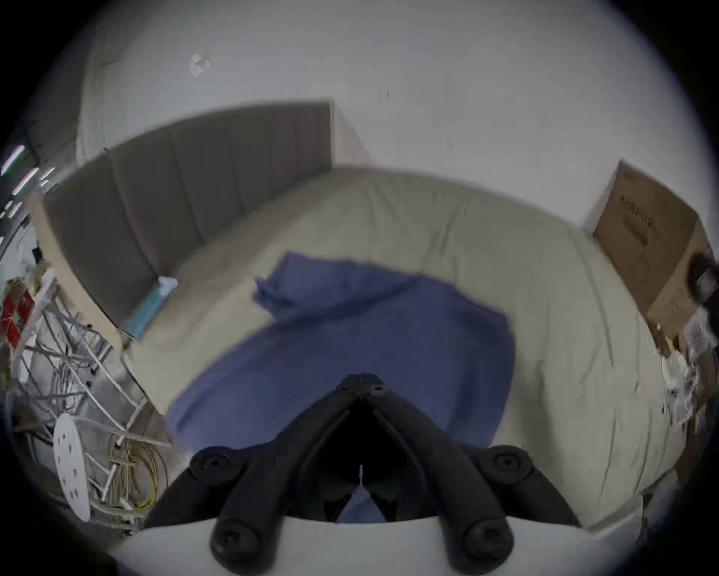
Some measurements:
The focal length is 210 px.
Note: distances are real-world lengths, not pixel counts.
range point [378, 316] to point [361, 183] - 0.581 meters.
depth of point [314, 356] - 0.250 meters.
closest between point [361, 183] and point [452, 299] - Point [452, 299].
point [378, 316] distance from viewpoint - 0.296 meters.
